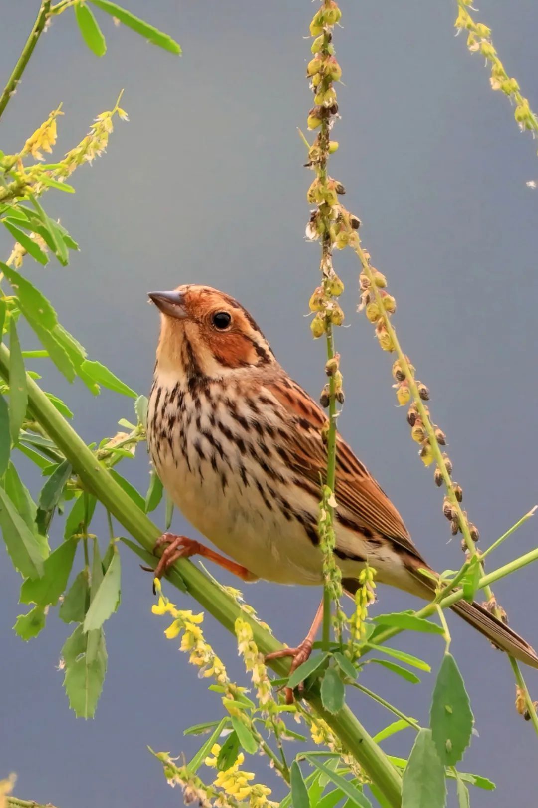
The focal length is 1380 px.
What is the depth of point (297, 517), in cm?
42.3
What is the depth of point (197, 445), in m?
0.42
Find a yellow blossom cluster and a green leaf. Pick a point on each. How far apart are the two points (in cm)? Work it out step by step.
Yellow blossom cluster: at (191, 638), depth: about 31.3 cm
Green leaf: at (16, 384), depth: about 32.6 cm
Difference across the image: about 7.2 cm
Depth difference = 32.6 - 31.3 = 1.3 cm
Distance = sqrt(difference across the image^2 + depth difference^2) = sqrt(7.2^2 + 1.3^2) = 7.3 cm
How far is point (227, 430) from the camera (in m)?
0.43
